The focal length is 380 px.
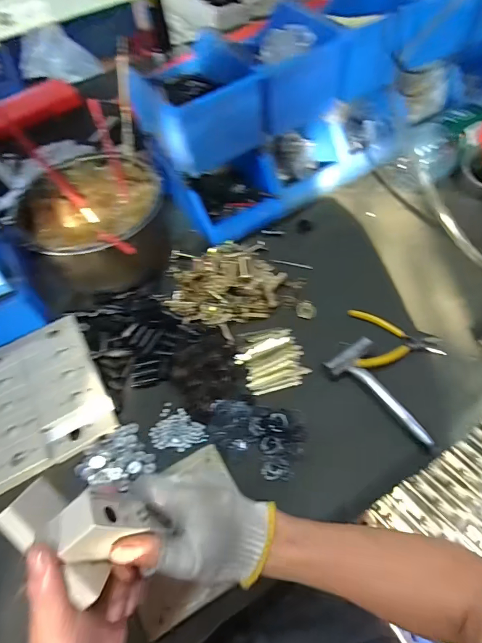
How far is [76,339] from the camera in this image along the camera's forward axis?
608 mm

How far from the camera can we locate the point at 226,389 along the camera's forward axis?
0.556 m

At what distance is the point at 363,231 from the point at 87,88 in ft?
2.807

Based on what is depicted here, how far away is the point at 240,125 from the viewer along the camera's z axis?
23.41 inches

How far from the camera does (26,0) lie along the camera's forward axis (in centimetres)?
33.6

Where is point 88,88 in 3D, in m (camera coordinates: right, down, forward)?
(-0.411, -0.627, 1.031)

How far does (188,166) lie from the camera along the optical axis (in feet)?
1.958

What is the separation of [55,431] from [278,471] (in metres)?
0.311

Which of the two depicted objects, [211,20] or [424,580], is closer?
[424,580]

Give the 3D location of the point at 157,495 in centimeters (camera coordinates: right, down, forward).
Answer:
(-7.1, 14.7, 32.5)

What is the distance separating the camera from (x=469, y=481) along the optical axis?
0.824m

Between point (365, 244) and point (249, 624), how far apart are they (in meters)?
0.600

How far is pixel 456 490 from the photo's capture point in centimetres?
81.6

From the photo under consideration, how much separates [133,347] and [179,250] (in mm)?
218

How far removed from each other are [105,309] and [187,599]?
425 millimetres

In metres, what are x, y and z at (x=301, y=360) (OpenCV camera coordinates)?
(0.091, 0.058, 0.579)

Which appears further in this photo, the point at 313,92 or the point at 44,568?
the point at 313,92

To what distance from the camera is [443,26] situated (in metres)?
0.644

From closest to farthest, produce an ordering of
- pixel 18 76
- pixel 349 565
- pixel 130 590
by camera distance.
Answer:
pixel 130 590
pixel 349 565
pixel 18 76

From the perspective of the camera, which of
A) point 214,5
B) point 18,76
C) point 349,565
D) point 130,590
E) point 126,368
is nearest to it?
point 130,590

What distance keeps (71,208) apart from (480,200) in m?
0.735

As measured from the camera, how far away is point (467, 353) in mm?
551

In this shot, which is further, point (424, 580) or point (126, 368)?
point (126, 368)
